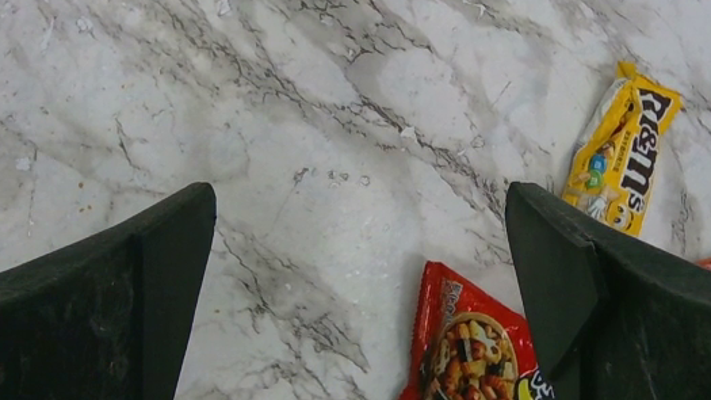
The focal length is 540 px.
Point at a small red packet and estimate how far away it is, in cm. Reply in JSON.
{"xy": [477, 393], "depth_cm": 25.3}
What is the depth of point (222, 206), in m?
0.274
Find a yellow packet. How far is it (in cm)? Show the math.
Position in the image: (608, 183)
Opposite edges: (583, 133), (655, 157)
Apparent span = √((655 − 583)² + (157 − 133)²) = 76 px
Real span ≈ 4.5 cm
Depth = focal length × real span / apparent span = 540 × 4.5 / 76 = 32.0 cm
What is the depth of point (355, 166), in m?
0.295
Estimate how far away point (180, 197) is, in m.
0.128
